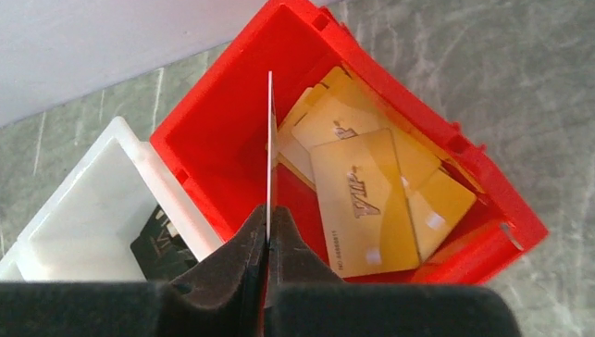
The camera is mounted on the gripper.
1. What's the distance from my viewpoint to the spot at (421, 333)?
Roughly 3.1 centimeters
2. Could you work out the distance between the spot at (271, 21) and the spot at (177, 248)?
Roughly 18.4 centimeters
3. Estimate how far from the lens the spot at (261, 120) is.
Roughly 27.9 centimeters
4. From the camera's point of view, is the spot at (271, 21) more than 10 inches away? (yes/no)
No
